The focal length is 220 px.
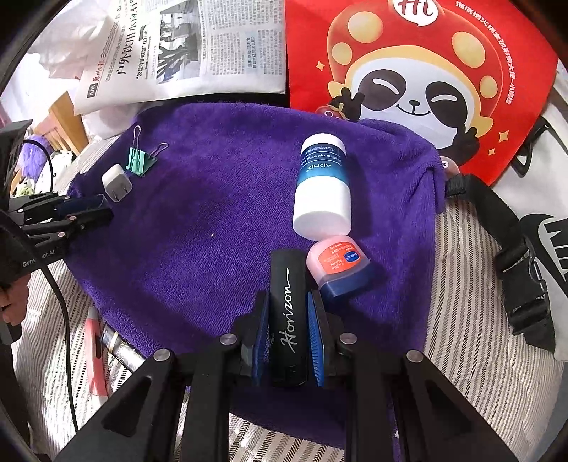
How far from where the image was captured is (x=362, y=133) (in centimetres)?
15.6

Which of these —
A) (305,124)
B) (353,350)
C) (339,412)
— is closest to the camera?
(353,350)

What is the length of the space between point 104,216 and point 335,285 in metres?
0.211

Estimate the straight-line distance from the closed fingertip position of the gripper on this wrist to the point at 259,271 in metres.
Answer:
0.027

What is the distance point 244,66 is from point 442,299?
26.5 centimetres

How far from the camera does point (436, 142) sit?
0.144m

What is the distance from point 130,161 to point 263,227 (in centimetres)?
18.4

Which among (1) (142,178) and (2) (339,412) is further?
(1) (142,178)

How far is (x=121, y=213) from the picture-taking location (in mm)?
167

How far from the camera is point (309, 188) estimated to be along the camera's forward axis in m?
0.126

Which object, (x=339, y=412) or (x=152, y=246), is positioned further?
(x=152, y=246)

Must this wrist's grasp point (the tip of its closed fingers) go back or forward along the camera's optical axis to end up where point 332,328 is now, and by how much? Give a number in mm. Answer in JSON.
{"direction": "back", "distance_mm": 43}

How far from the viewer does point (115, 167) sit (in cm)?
16.6

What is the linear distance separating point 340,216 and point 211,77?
19.7 centimetres

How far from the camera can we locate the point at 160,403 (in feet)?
0.137

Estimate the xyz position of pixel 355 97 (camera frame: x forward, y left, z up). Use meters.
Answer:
(0.148, -0.056, 0.120)

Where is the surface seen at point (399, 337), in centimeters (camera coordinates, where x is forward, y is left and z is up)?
(9.2, -5.6, -4.9)

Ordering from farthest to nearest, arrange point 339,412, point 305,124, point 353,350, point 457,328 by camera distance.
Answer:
point 305,124 → point 457,328 → point 339,412 → point 353,350

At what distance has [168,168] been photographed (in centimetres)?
19.0

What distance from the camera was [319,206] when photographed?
11.8 centimetres

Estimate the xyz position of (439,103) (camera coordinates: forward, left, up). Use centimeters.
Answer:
(11.5, -11.8, 10.8)

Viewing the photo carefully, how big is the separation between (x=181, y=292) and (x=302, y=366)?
0.090 metres

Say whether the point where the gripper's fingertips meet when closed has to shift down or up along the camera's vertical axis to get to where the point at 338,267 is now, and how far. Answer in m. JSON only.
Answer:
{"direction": "up", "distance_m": 0.022}

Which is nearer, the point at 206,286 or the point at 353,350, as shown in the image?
the point at 353,350

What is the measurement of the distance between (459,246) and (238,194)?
19.1 centimetres

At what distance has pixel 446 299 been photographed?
124mm

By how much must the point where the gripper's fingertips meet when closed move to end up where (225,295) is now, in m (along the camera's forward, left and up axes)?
(0.001, 0.041, 0.003)
